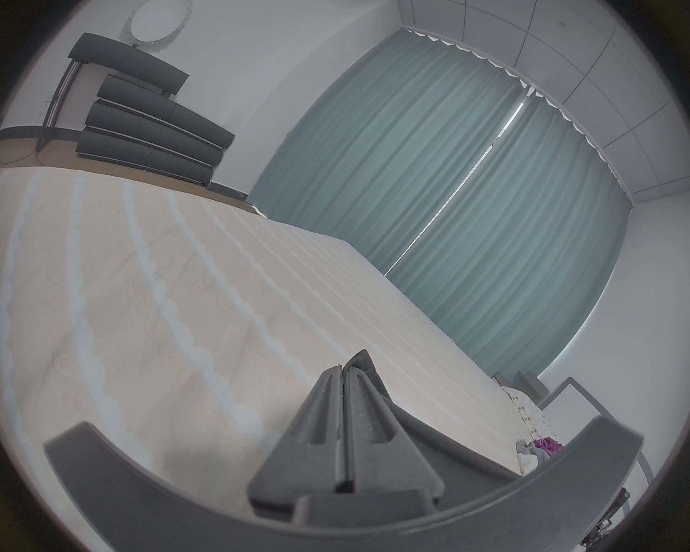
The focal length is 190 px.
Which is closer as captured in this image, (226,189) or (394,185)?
(394,185)

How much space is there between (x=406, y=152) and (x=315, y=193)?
0.84 m

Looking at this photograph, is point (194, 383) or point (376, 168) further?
point (376, 168)

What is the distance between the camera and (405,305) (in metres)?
0.81

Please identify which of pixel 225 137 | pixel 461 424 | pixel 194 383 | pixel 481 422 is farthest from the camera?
pixel 225 137

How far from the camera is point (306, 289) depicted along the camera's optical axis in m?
0.32

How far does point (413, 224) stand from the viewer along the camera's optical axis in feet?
4.40

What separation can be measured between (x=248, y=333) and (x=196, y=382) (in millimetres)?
71

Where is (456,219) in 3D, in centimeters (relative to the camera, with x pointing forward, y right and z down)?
(123.3, 83.4, -42.2)

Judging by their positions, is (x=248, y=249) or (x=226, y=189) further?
(x=226, y=189)

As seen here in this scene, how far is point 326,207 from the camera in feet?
5.05

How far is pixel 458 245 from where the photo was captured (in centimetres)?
124.7

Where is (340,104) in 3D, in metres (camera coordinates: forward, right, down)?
(1.386, -0.044, -1.640)

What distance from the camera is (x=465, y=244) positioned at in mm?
1231

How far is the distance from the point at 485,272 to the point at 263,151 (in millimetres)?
2233

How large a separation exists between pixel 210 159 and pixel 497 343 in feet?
9.27

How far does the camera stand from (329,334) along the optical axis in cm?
25.8

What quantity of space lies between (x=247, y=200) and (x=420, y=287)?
1926 mm

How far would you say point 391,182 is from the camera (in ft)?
4.46

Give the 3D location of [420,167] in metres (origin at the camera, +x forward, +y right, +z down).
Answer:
(1.278, 0.590, -0.853)

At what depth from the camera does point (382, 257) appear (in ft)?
4.69

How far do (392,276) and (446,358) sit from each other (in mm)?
881

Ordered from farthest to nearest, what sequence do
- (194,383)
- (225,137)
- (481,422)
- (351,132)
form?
(351,132), (225,137), (481,422), (194,383)
